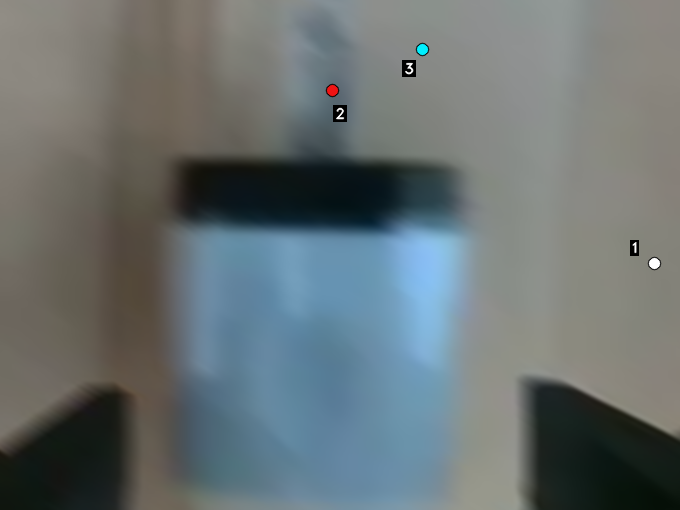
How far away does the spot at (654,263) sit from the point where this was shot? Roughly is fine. 12 cm
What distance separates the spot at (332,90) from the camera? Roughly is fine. 12 cm
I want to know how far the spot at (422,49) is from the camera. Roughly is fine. 12 cm
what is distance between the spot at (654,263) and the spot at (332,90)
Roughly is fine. 5 cm
